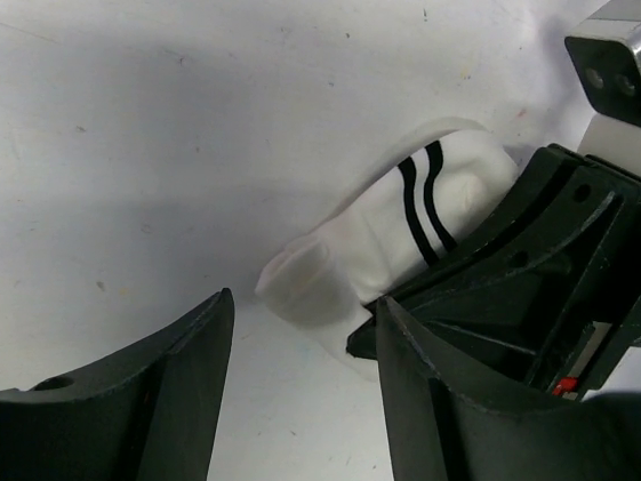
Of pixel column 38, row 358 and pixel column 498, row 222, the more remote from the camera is pixel column 498, row 222.
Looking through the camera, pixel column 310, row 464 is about 9.4 inches away.
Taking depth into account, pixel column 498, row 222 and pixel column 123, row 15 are 6.3 inches apart.
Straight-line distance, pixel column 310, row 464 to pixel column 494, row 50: 8.8 inches.
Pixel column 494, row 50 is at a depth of 7.7 inches.
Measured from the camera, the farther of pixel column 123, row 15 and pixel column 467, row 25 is pixel column 467, row 25.
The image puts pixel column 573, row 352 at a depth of 6.9 inches.
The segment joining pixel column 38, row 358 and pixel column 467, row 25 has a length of 8.0 inches.
